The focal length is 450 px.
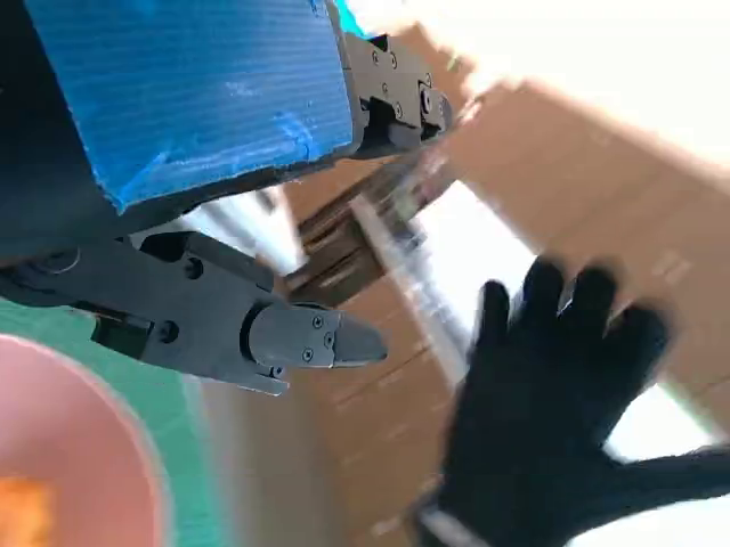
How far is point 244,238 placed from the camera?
3.488 feet

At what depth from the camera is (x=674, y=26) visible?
2657 mm

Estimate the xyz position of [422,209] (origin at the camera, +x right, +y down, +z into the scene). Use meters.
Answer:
(0.389, -0.444, 2.955)

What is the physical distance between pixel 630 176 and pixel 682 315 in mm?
852

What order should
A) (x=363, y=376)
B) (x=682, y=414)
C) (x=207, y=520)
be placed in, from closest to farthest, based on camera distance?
1. (x=207, y=520)
2. (x=682, y=414)
3. (x=363, y=376)

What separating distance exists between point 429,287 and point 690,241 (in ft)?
4.17

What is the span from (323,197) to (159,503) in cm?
328.7

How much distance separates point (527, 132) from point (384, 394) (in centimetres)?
189.7

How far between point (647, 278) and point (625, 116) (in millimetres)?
1139

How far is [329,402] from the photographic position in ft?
7.64

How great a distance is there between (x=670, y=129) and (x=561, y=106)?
65.8cm

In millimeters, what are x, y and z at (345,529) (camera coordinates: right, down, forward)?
(-80, 1096, 1923)

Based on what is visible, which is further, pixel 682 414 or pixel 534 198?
pixel 534 198

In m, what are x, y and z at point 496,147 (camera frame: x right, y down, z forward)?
(0.867, -0.840, 2.905)

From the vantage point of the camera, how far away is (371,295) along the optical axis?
270.2 cm

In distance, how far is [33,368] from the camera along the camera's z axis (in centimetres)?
27.7

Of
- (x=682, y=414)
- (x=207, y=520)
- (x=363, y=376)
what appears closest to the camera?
(x=207, y=520)

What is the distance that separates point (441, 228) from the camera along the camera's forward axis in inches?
110.53

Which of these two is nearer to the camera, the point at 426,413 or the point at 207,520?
the point at 207,520

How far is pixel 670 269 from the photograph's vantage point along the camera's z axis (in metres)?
1.99

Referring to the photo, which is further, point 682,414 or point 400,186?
point 400,186

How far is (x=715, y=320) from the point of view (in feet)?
5.87

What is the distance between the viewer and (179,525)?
40.5cm
